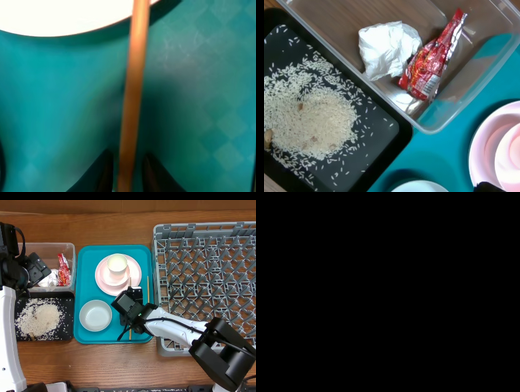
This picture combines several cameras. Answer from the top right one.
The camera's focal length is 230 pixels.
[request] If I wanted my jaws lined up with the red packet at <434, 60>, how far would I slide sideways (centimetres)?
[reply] Roughly 10.4 centimetres to the right for the red packet at <434, 60>.
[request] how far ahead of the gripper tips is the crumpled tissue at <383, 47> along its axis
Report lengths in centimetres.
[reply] Close to 25.1 centimetres.
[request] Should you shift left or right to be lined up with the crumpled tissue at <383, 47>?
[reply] From what I can see, right.
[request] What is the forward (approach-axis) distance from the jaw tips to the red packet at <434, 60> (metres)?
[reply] It's 0.264 metres.
